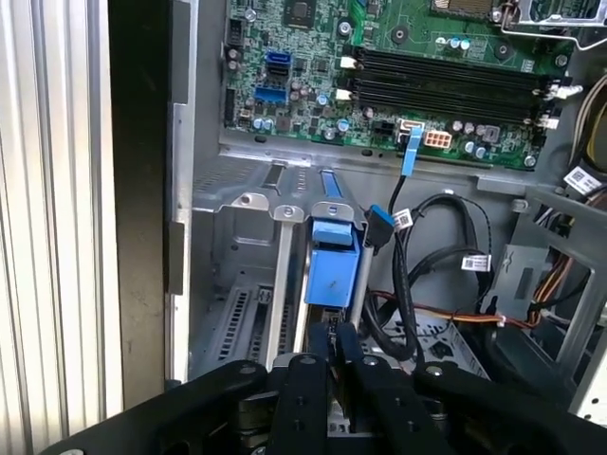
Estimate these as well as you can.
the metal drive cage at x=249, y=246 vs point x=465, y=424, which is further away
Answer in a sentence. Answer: Of the metal drive cage at x=249, y=246 and point x=465, y=424, the one farther from the camera is the metal drive cage at x=249, y=246.
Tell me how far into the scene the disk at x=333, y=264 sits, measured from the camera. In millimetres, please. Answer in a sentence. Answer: Looking through the camera, the disk at x=333, y=264 is about 168 mm away.
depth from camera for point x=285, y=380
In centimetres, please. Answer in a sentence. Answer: The estimated depth of point x=285, y=380 from the camera is 10.6 cm.
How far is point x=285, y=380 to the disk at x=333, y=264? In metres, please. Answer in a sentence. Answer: Point x=285, y=380 and the disk at x=333, y=264 are 0.069 m apart.
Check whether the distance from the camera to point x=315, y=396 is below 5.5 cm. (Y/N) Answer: N.
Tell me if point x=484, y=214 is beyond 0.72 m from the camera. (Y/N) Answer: N.
